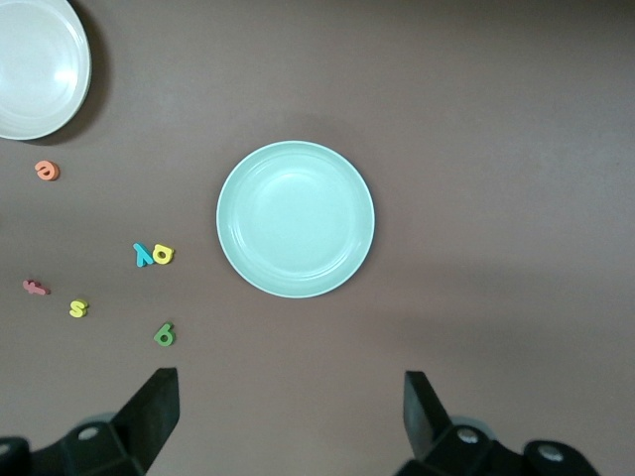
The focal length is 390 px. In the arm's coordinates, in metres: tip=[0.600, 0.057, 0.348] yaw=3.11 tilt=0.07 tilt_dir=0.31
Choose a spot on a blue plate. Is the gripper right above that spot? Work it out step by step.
Blue plate: pixel (296, 213)
Spot straight below the gripper: (325, 248)
Gap right in the picture ~ -0.037 m
Gap up in the picture ~ 0.047 m
Picture right, in the arm's axes = (cos(yaw), sin(yaw)) = (cos(3.11), sin(3.11)) = (-1.000, 0.032)
Picture up, in the arm's axes = (-sin(yaw), cos(yaw)) = (-0.032, -1.000)
Move = gap right * picture right + gap up * picture up = -0.037 * (-1.000, 0.032) + 0.047 * (-0.032, -1.000) = (0.035, -0.048) m
Target = tip + move = (0.600, 0.057) + (0.035, -0.048) = (0.635, 0.009) m
Length of the move = sqrt(0.035**2 + (-0.048)**2) = 0.059 m
Lined up (within 0.02 m)? 0.059 >= 0.02, so no
